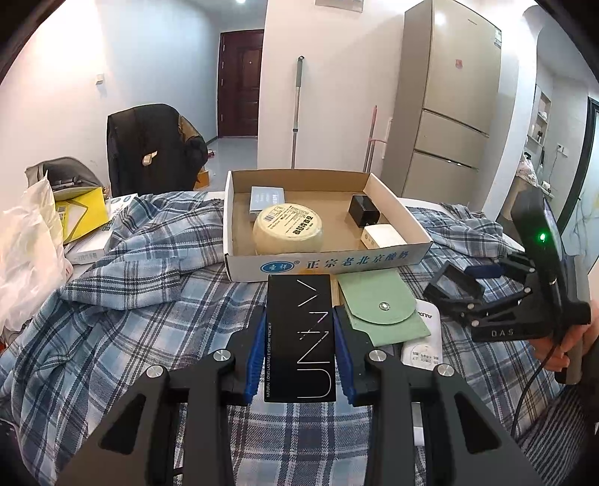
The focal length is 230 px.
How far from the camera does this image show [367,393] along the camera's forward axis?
0.063m

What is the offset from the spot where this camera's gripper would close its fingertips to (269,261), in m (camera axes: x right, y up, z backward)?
(-0.027, 0.026, -0.076)

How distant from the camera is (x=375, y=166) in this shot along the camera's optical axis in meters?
1.586

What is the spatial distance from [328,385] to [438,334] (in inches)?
5.55

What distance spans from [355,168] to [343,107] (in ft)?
1.531

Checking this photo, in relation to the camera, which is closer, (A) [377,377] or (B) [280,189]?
(A) [377,377]

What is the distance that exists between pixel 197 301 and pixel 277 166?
1568 mm

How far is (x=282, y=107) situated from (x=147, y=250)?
1.503 m

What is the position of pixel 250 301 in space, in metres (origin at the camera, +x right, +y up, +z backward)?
(-0.045, -0.045, -0.206)

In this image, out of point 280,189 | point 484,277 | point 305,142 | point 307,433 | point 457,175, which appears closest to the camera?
point 307,433

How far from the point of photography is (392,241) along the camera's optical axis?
0.265 m

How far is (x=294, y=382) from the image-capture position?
3.61 inches

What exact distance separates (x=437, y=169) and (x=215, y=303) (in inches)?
53.87

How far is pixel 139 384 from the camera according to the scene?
0.052 metres

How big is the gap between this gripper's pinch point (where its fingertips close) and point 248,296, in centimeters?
9.3

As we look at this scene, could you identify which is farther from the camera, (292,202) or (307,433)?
(292,202)

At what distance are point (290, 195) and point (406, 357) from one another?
0.917 feet

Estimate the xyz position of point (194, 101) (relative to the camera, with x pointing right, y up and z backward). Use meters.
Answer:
(-1.518, 2.199, -2.567)

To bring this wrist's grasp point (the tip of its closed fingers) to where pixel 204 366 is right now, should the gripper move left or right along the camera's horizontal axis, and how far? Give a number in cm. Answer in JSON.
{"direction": "left", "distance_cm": 3.3}

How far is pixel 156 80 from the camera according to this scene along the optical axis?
1.541 meters

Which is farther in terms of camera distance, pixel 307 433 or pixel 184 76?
pixel 184 76

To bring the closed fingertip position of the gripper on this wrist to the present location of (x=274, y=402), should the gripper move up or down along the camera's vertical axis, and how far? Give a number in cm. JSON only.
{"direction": "down", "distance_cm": 3.3}

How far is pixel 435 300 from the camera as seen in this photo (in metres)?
0.211

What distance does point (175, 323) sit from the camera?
180 mm

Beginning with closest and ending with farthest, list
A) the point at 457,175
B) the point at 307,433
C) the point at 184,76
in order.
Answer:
the point at 307,433 → the point at 457,175 → the point at 184,76

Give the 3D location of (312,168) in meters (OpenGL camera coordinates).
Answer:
(0.095, 0.620, -1.612)

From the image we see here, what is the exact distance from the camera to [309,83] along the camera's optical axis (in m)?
1.229
